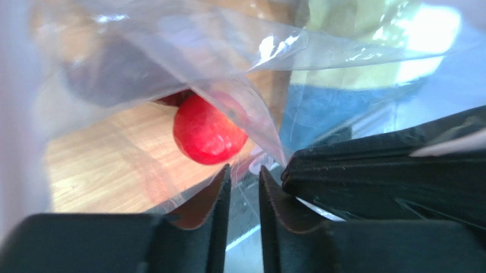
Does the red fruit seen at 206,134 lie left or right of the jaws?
From what I can see, left.
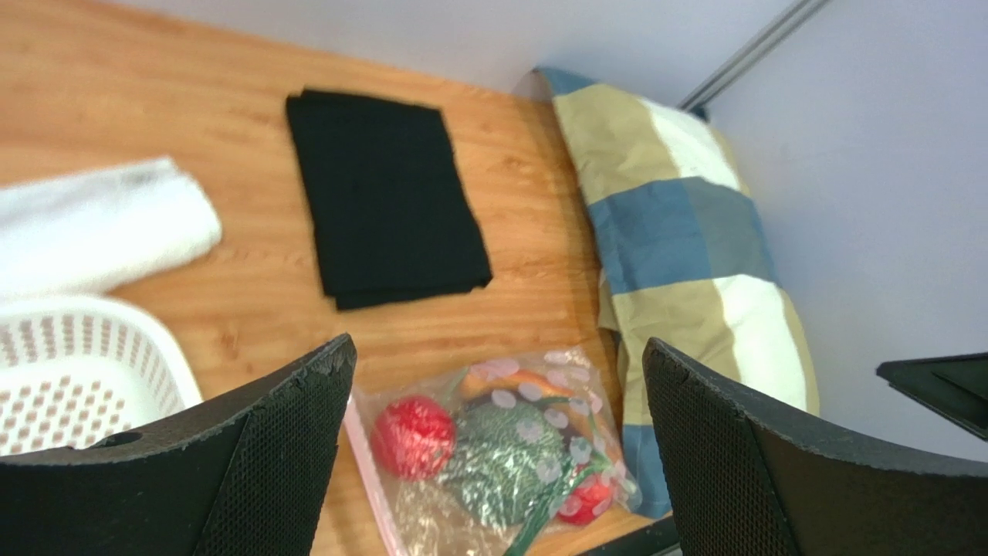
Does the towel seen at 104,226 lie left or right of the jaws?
From what I can see, left.
